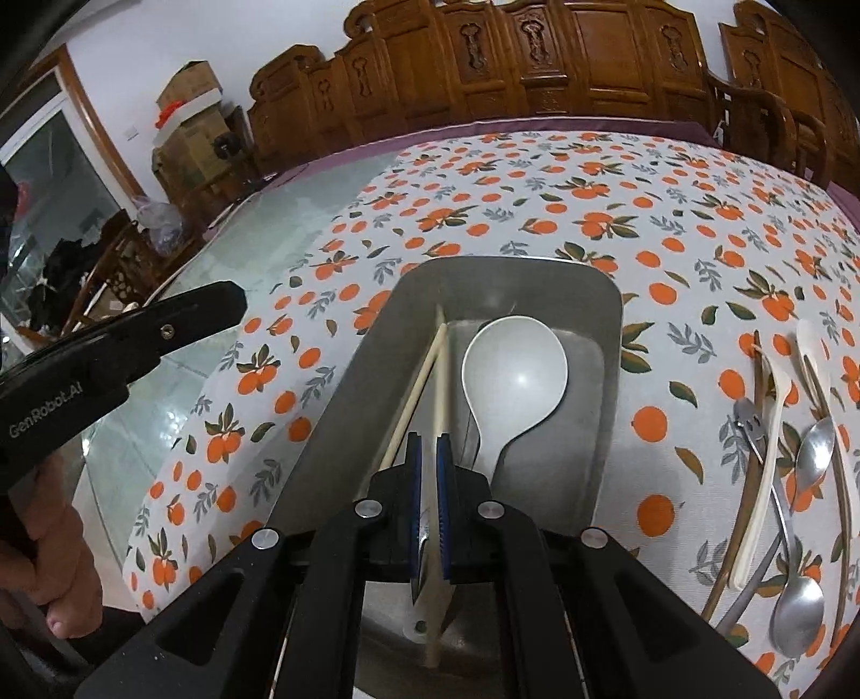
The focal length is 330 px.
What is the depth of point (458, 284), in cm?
19.8
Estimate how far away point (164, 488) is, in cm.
22.4
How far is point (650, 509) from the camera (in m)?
0.121
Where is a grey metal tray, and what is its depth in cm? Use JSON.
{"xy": [551, 471], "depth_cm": 14.9}
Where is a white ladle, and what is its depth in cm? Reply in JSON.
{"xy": [515, 362], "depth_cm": 16.7}
